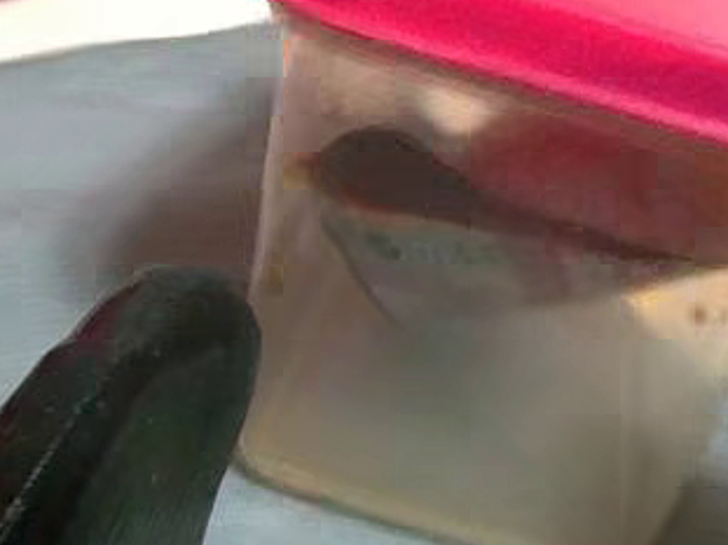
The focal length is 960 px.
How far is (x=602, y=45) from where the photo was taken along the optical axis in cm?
7.7

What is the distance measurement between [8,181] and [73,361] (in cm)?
9.7

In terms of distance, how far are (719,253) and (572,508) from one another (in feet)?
0.117

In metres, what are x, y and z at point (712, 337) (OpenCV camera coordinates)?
(0.036, 0.007, 0.096)

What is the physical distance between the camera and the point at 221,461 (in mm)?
92

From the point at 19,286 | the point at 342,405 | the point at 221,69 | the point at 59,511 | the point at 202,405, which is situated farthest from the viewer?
the point at 221,69

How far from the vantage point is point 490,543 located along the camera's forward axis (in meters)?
0.108

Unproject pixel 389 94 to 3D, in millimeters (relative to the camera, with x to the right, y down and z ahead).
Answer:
(2, -16, 85)

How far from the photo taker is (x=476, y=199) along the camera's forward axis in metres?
0.088

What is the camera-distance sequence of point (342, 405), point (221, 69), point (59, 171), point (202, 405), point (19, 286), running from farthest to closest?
point (221, 69) > point (59, 171) > point (19, 286) > point (342, 405) > point (202, 405)

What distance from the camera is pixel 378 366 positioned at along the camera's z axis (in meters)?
0.106

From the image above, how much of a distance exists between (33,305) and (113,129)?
0.061m

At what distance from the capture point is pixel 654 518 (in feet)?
0.347

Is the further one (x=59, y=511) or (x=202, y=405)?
(x=202, y=405)

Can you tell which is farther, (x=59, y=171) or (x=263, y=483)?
(x=59, y=171)

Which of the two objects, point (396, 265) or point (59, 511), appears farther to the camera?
point (396, 265)

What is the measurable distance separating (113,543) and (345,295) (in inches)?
1.65

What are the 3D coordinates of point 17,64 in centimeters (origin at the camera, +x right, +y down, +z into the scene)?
(-7.3, -4.5, 21.0)

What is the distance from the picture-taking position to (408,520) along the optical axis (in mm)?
110

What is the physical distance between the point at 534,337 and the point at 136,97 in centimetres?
12.8

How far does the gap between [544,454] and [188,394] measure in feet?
0.140

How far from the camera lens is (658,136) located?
0.262ft

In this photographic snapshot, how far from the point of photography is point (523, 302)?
99mm
